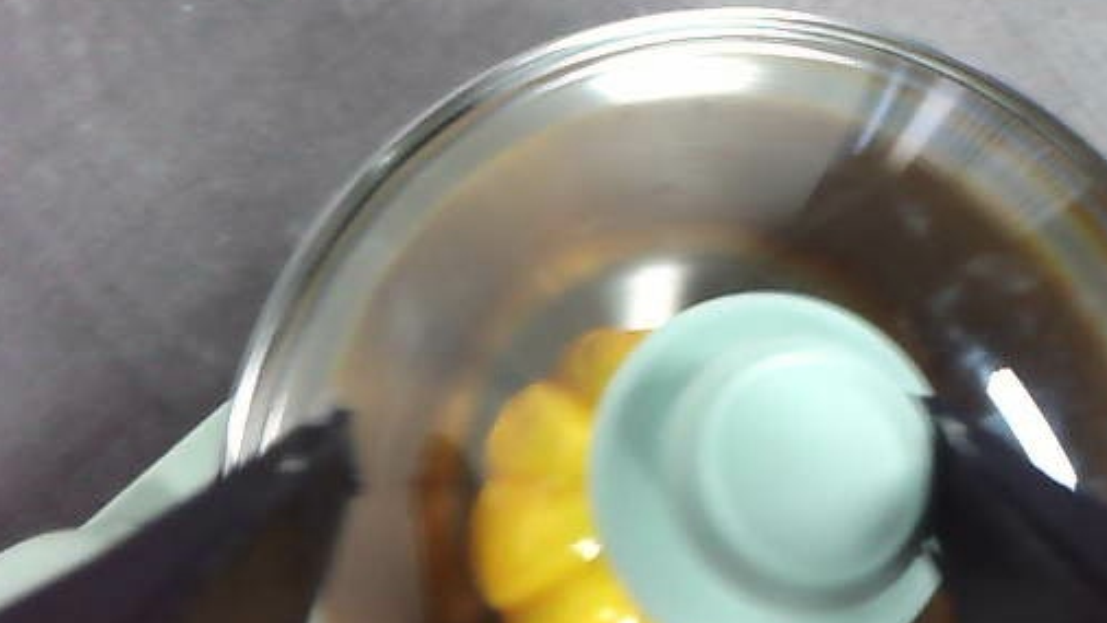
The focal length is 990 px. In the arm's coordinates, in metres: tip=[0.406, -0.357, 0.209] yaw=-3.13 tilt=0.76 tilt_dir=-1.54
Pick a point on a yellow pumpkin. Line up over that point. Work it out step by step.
Yellow pumpkin: at (541, 547)
Going straight down, the gripper lands at: (642, 439)
Offset right in the picture: about -0.019 m
Offset up in the picture: about -0.010 m
Picture right, in the arm's axes = (cos(yaw), sin(yaw)) = (cos(-3.13), sin(-3.13)) = (-1.000, -0.012)
Picture up, in the arm's axes = (-sin(yaw), cos(yaw)) = (0.012, -1.000)
Move = offset right * picture right + offset up * picture up = -0.019 * (-1.000, -0.012) + (-0.010) * (0.012, -1.000) = (0.019, 0.010) m
Goal = tip + move = (0.406, -0.357) + (0.019, 0.010) = (0.425, -0.347) m
Length of the move = sqrt(0.019^2 + 0.010^2) = 0.021 m
Lined up already (within 0.02 m)? 0.021 >= 0.02, so no
